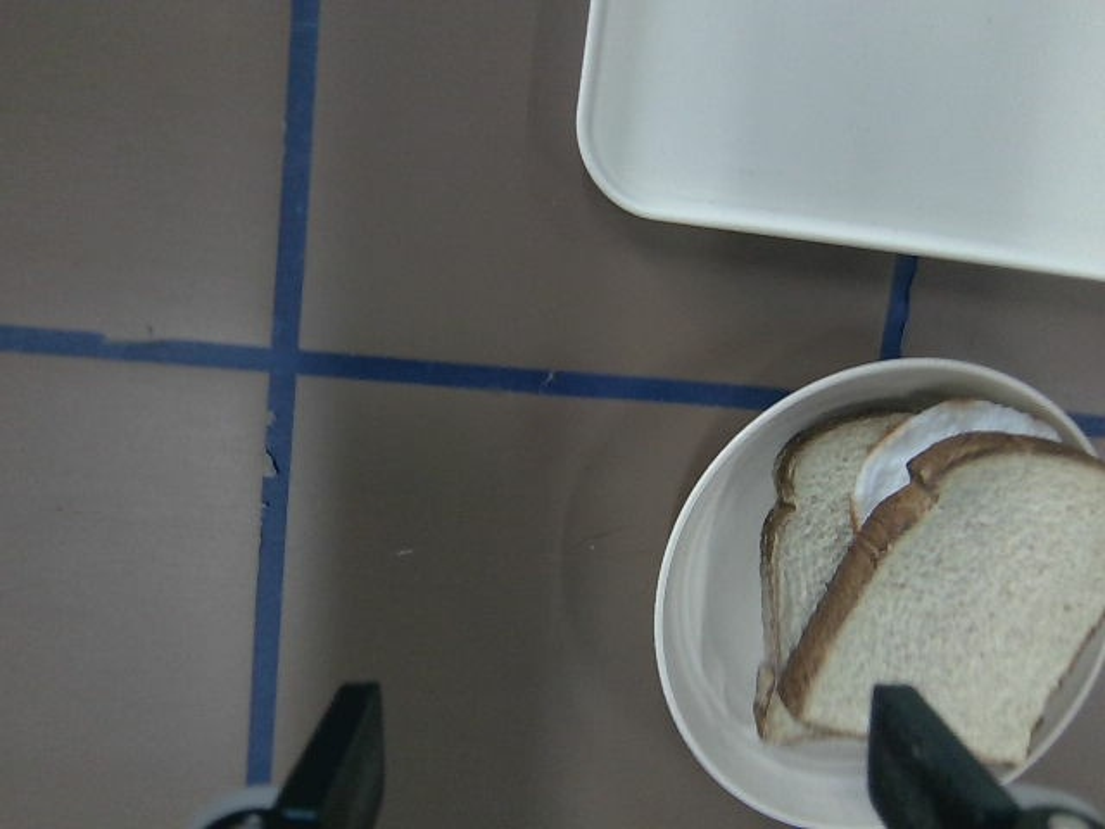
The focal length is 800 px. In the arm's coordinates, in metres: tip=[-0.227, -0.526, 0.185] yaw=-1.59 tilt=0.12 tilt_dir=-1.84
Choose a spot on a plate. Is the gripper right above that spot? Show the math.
Plate: at (700, 638)
Going straight down, the gripper lands at: (541, 502)
Offset right in the image ≈ 0.064 m
Offset up in the image ≈ -0.059 m
Image right, in the arm's axes = (cos(yaw), sin(yaw)) = (cos(-1.59), sin(-1.59)) = (-0.019, -1.000)
Image up, in the arm's axes = (-sin(yaw), cos(yaw)) = (1.000, -0.019)
Move = offset right × image right + offset up × image up = 0.064 × (-0.019, -1.000) + (-0.059) × (1.000, -0.019) = (-0.060, -0.063) m
Target = tip + move = (-0.227, -0.526) + (-0.060, -0.063) = (-0.287, -0.589) m
Distance to move = √((-0.060)² + (-0.063)²) = 0.087 m
Lined up (within 0.02 m)? 0.087 ≥ 0.02, so no
